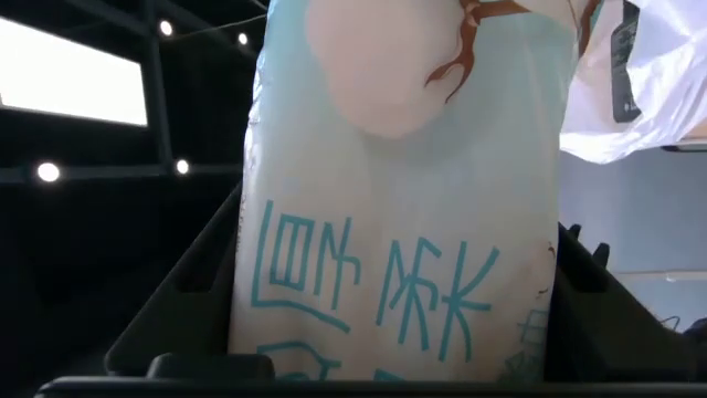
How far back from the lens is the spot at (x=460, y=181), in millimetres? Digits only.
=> 80
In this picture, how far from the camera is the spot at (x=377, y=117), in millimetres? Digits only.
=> 81
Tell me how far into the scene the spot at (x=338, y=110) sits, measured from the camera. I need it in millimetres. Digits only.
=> 82
